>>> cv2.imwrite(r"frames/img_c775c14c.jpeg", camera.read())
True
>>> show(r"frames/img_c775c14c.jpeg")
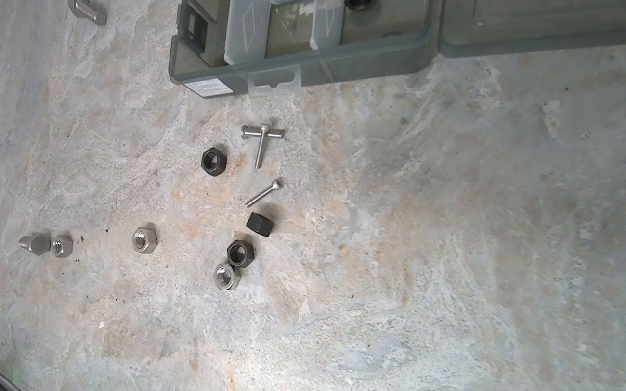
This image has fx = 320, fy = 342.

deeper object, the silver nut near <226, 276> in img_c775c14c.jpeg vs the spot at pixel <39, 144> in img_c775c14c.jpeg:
the spot at pixel <39, 144> in img_c775c14c.jpeg
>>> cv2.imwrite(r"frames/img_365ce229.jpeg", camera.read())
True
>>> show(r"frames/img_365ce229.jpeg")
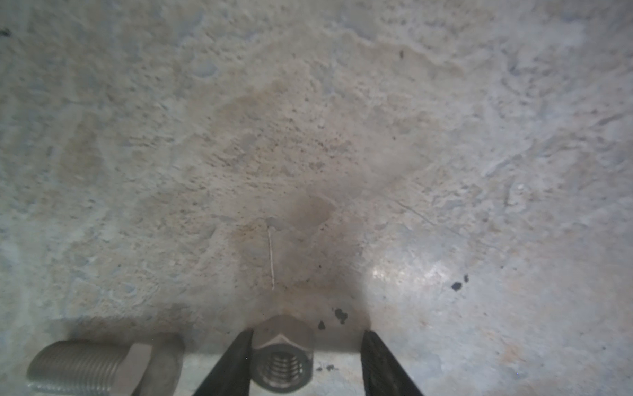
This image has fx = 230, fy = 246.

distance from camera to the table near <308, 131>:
0.075 m
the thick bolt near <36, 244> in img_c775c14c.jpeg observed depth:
0.357 m
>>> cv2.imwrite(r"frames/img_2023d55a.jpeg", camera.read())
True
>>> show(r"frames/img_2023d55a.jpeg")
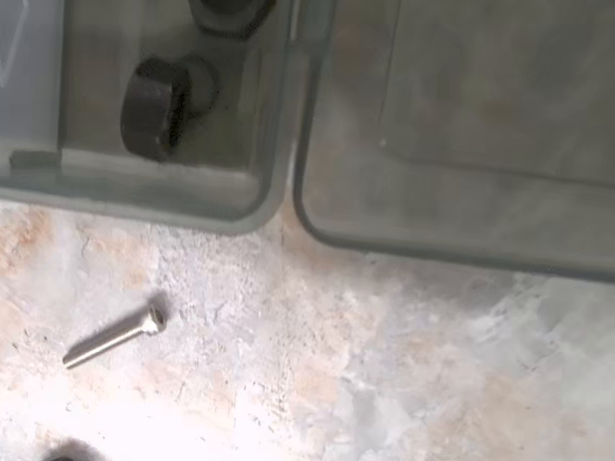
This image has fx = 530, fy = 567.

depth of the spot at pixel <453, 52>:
0.147 m
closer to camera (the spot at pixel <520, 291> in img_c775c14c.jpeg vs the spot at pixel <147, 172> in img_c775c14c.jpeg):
the spot at pixel <520, 291> in img_c775c14c.jpeg
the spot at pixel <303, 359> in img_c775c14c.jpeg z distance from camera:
0.247 m
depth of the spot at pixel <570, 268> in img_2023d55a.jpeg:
0.156 m
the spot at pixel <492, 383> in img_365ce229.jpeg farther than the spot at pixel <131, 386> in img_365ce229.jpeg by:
0.031 m
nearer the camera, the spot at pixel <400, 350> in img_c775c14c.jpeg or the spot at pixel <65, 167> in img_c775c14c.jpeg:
the spot at pixel <400, 350> in img_c775c14c.jpeg
